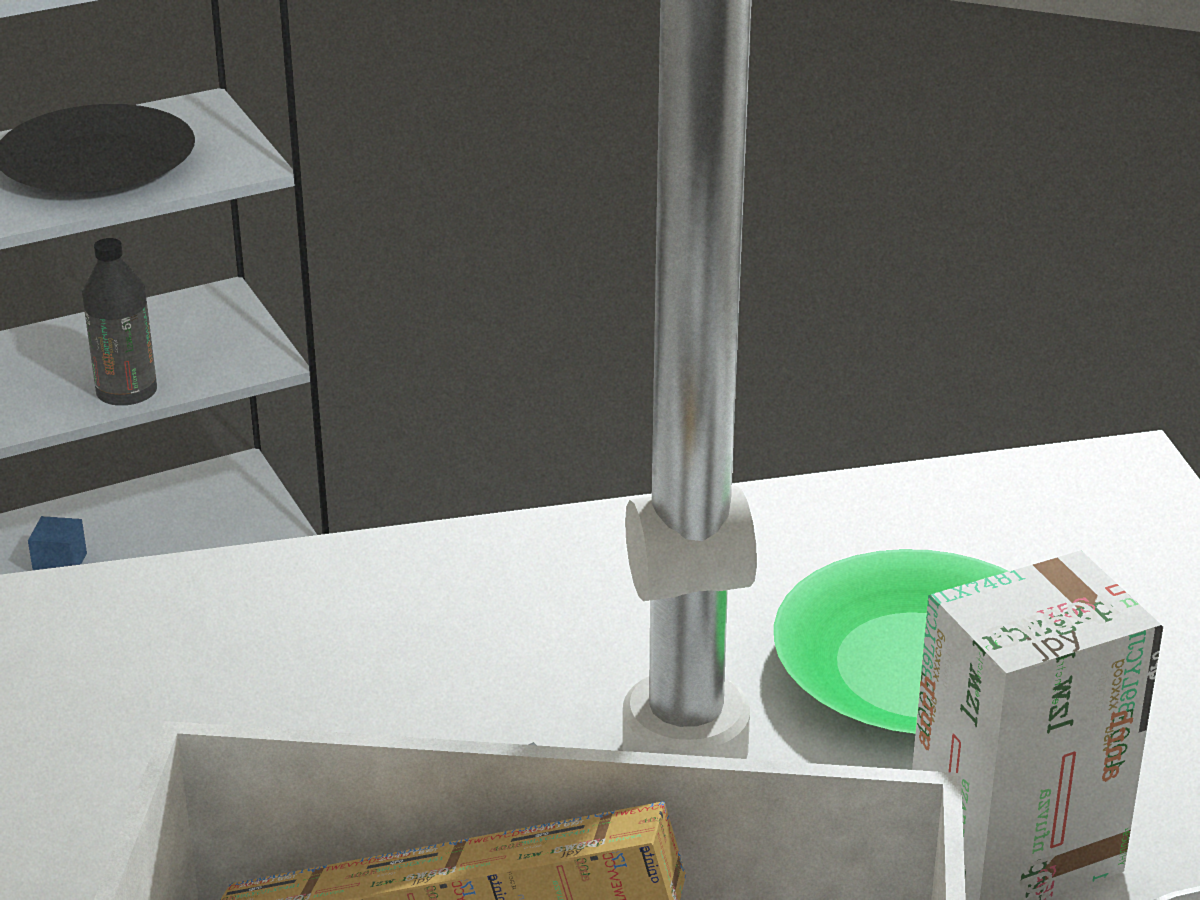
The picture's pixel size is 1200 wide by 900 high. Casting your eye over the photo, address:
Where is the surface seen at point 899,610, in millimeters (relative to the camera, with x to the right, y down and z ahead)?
(177, 95, 1410)

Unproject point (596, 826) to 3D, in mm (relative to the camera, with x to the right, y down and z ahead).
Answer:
(-2, 174, 1105)

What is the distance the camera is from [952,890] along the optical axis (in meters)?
1.05

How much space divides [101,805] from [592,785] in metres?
0.30

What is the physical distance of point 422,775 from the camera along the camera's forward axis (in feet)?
3.74

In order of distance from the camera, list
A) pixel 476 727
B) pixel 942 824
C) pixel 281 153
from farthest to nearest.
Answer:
pixel 281 153
pixel 476 727
pixel 942 824

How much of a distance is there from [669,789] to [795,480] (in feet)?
1.44

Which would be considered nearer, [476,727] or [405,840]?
[405,840]

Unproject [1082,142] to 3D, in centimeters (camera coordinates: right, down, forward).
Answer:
(78.4, -50.0, 387.9)

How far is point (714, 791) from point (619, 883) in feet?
0.24

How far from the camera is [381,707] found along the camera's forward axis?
1.34 metres

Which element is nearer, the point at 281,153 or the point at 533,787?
the point at 533,787

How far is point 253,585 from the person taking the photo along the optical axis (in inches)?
56.68

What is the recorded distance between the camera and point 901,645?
138.3 centimetres

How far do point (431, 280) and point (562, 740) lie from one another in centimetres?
223.2

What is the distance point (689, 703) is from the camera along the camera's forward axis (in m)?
1.27

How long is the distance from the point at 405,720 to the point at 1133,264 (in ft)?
7.93

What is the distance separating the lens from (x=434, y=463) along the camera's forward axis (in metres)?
3.10

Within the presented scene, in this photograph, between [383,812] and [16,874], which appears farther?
[16,874]

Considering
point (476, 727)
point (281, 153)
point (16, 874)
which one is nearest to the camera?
point (16, 874)

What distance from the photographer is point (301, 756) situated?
1.14 metres

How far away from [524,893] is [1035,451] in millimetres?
604

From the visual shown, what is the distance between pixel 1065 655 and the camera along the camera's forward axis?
1.12 meters
